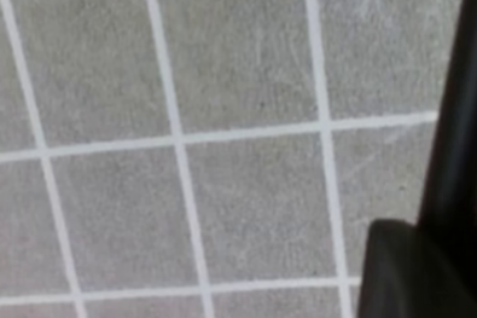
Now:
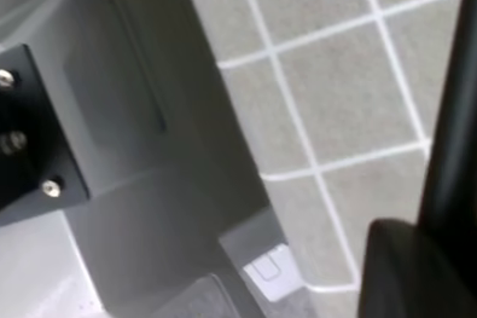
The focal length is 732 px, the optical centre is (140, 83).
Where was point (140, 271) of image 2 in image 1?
out of view
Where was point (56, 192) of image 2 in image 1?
out of view
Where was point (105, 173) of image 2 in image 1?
out of view
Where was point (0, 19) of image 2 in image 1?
out of view
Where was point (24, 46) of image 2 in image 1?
out of view
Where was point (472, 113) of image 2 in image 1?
on the gripper
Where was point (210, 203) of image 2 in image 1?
out of view
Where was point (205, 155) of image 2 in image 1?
out of view
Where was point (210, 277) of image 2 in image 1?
out of view
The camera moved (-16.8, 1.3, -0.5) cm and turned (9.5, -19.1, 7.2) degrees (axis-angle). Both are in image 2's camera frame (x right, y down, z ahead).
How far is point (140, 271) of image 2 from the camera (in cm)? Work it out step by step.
Match in image 1: out of view, so can't triangulate
Estimated depth ≈ 49.3 cm
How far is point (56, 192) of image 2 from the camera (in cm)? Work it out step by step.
Match in image 1: out of view, so can't triangulate
Estimated depth ≈ 31.4 cm
